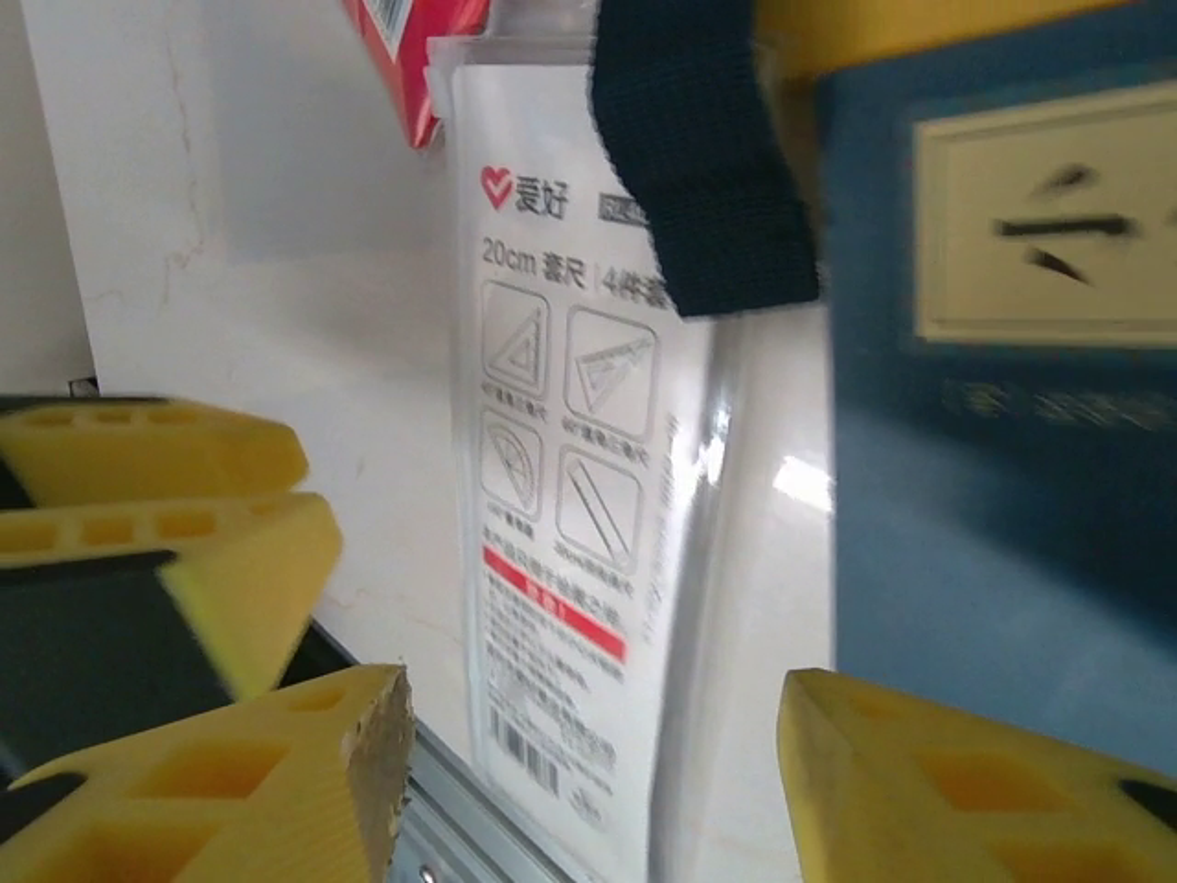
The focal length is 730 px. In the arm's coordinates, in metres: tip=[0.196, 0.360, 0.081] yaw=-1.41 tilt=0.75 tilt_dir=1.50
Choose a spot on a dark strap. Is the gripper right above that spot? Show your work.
Dark strap: pixel (699, 157)
Going straight down, the gripper lands at: (806, 550)
Offset right in the picture ≈ -0.012 m
Offset up in the picture ≈ 0.069 m
Picture right, in the arm's axes = (cos(yaw), sin(yaw)) = (cos(-1.41), sin(-1.41)) = (0.160, -0.987)
Picture up, in the arm's axes = (-sin(yaw), cos(yaw)) = (0.987, 0.160)
Move = offset right × picture right + offset up × picture up = -0.012 × (0.160, -0.987) + 0.069 × (0.987, 0.160) = (0.066, 0.023) m
Target = tip + move = (0.196, 0.360) + (0.066, 0.023) = (0.262, 0.383) m
Length of the move = √(0.066² + 0.023²) = 0.070 m
Lined up (within 0.02 m)? 0.070 ≥ 0.02, so no
